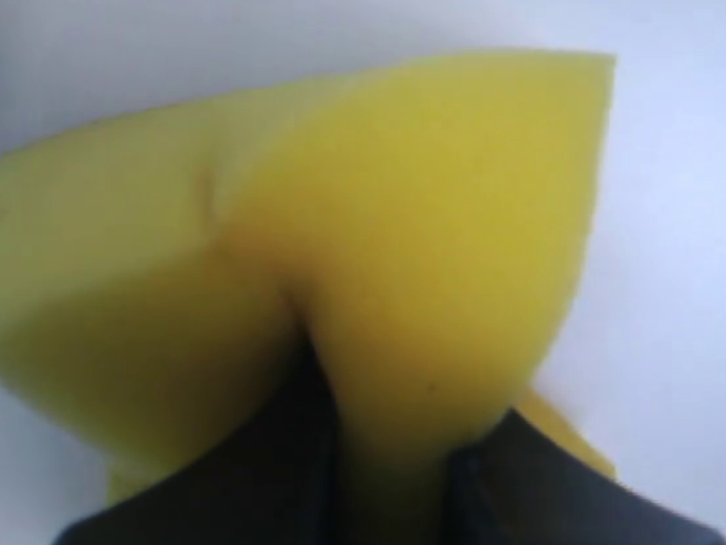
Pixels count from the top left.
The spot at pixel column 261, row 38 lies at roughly 13.0 cm from the camera.
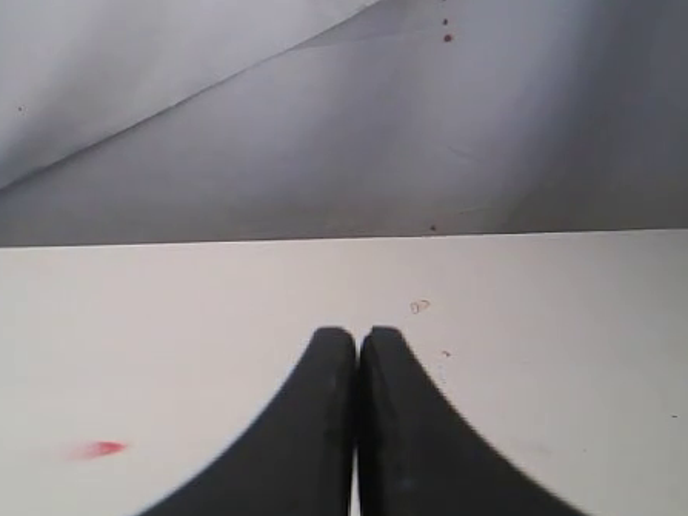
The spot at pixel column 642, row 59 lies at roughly 85.9 cm from the camera.
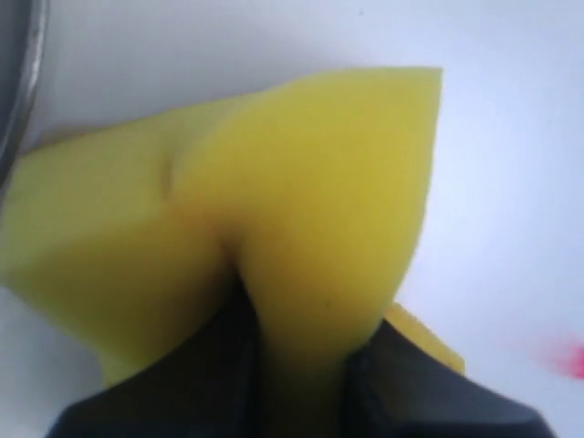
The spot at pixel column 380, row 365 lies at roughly 7.6 cm from the camera.
